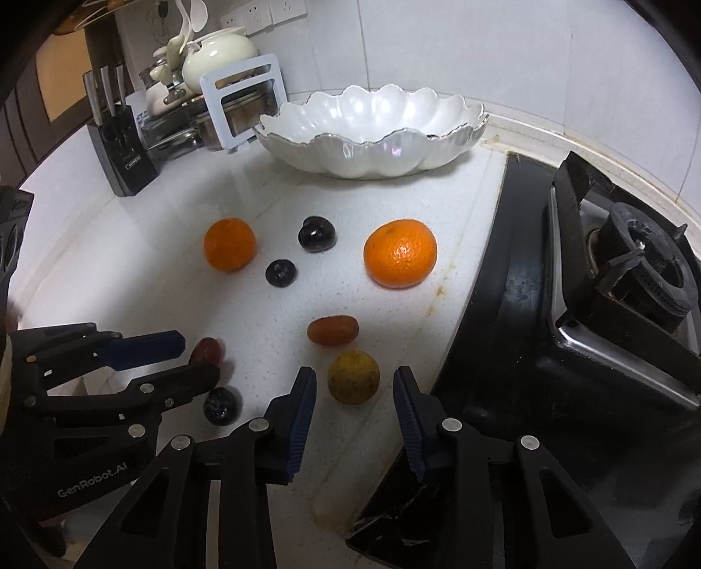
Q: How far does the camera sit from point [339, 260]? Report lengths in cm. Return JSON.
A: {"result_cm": 19.9}
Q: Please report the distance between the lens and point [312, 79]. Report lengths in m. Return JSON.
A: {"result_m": 0.403}
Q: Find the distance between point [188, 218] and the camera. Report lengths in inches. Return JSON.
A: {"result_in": 11.0}
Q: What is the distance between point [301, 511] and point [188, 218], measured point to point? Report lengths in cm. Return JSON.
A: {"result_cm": 32.7}
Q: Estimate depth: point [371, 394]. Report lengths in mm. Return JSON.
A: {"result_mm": 125}
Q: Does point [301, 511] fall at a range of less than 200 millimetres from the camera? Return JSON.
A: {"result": true}
